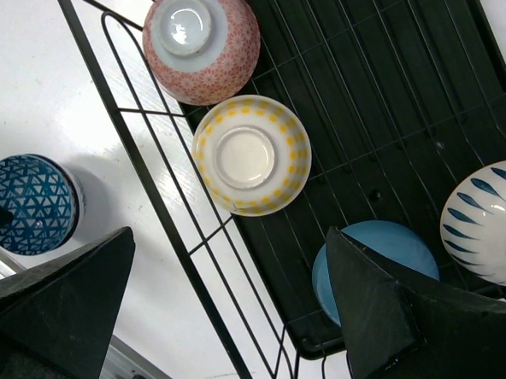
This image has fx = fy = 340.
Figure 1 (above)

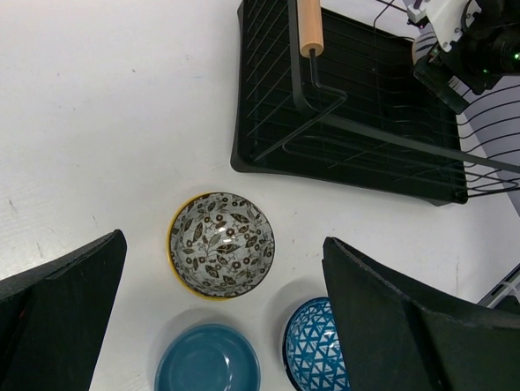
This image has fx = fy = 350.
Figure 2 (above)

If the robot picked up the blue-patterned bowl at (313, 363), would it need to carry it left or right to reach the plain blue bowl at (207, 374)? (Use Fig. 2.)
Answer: left
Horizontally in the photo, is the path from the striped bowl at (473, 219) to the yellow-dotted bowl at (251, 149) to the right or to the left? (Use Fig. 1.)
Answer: left
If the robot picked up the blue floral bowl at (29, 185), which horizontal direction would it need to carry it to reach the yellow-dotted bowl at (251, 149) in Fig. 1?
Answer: right
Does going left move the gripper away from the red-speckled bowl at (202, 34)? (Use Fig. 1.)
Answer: no
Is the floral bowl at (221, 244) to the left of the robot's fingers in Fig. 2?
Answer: yes
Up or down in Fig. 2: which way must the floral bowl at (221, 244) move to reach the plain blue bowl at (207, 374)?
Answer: down
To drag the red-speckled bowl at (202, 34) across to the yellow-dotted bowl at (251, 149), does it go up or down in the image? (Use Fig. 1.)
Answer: down
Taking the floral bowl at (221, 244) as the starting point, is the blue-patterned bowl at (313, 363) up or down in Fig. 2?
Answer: down
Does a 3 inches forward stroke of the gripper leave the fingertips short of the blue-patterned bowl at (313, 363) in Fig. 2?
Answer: no
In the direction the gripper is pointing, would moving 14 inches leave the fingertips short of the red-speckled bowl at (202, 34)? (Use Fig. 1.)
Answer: no
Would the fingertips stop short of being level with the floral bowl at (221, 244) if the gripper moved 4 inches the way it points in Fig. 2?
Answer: yes
